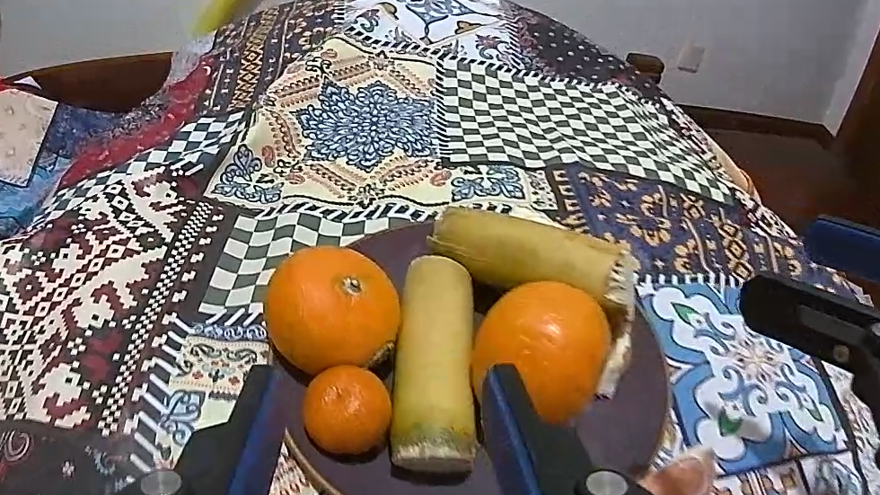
Moving the dark round plate at pixel (642,425) over to the patchwork cloth at pixel (359,128) requires a horizontal shift in the frame to the left.
For the patchwork cloth at pixel (359,128) versus the small mandarin in the camera frame, the vertical direction is up.
Left/right direction to push the small mandarin to the dark round plate at pixel (642,425): right.
Toward the dark round plate at pixel (642,425), the patchwork cloth at pixel (359,128) must move in the image in this vertical direction: down.
